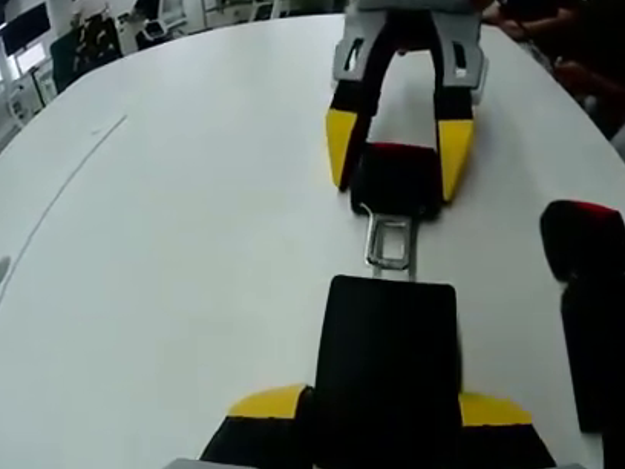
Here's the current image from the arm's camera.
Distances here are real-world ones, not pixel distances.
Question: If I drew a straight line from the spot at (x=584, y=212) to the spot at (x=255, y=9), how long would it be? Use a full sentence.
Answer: The distance separating the spot at (x=584, y=212) and the spot at (x=255, y=9) is roughly 2513 mm.

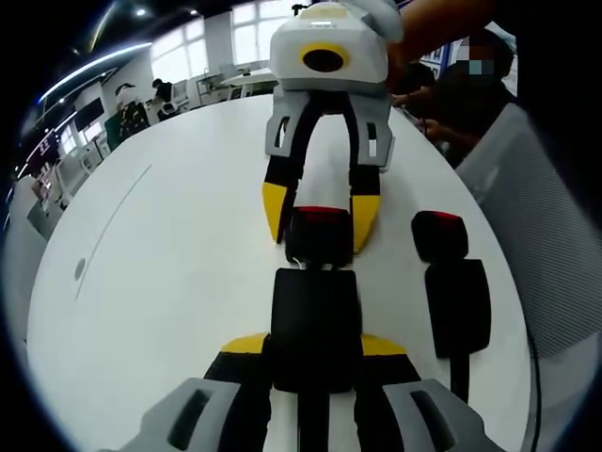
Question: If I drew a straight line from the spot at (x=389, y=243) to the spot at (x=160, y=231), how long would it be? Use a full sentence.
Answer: The distance separating the spot at (x=389, y=243) and the spot at (x=160, y=231) is roughly 241 mm.

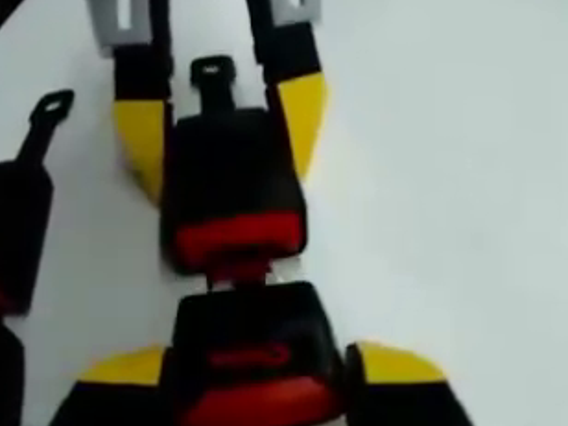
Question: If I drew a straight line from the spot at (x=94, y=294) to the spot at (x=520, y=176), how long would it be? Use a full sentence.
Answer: The distance separating the spot at (x=94, y=294) and the spot at (x=520, y=176) is roughly 217 mm.

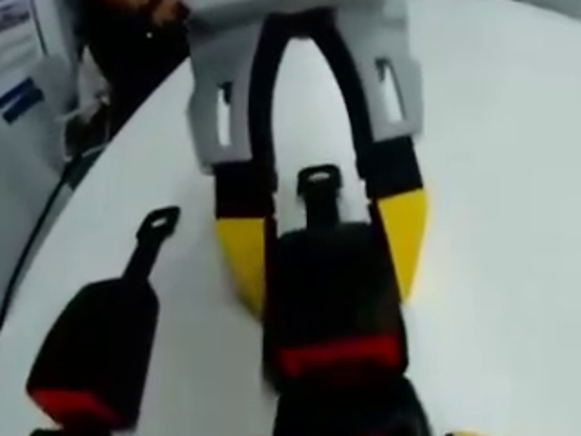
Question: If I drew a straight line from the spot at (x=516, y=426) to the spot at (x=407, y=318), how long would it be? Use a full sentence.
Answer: The distance separating the spot at (x=516, y=426) and the spot at (x=407, y=318) is roughly 65 mm.

